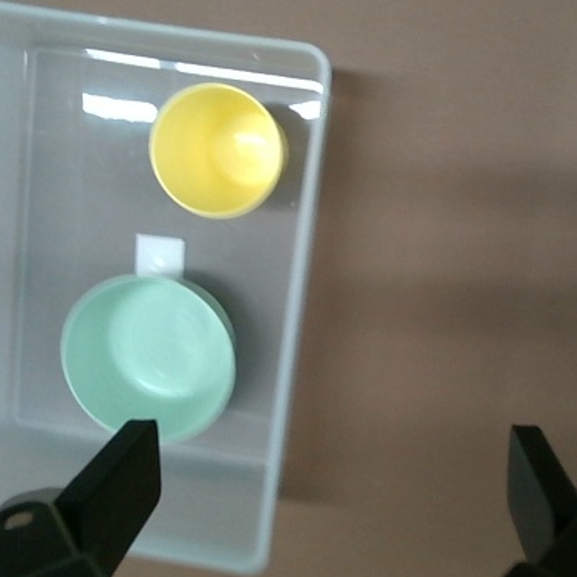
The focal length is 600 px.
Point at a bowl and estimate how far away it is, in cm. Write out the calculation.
Location: (149, 357)
Endpoints: (63, 358), (233, 358)
Span in the image = 233 - 63 = 170 px
Real span ~ 11.7 cm
Depth = focal length * real span / span in the image = 600 * 11.7 / 170 = 41.3 cm
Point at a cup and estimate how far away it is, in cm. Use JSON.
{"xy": [216, 149], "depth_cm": 41.7}
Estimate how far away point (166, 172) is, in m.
0.355
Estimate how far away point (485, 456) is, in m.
0.455
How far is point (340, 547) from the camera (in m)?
0.471
